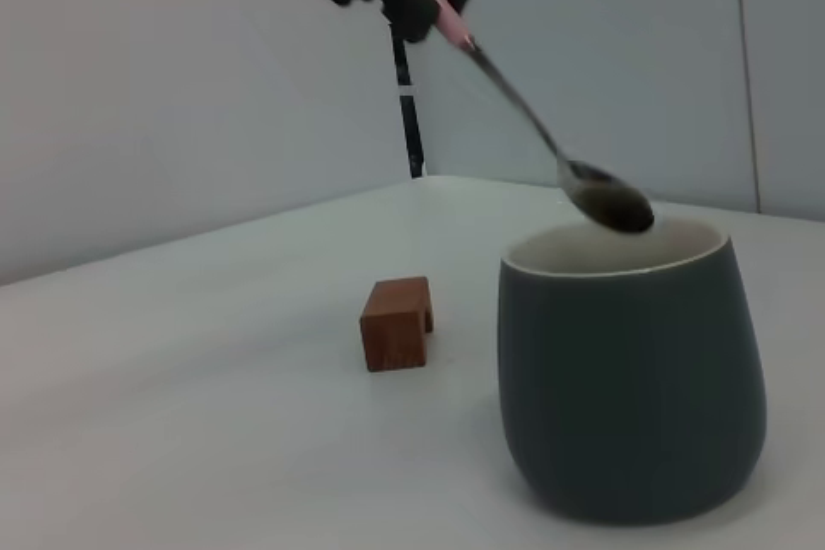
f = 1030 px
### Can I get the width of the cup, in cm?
9.3 cm.

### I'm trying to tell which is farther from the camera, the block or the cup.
The block.

